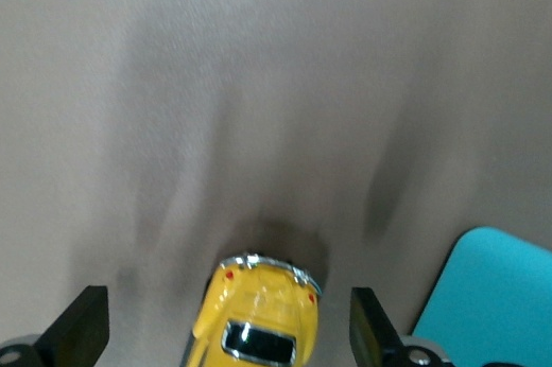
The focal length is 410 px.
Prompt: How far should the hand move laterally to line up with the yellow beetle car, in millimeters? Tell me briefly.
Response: Approximately 10 millimetres right.

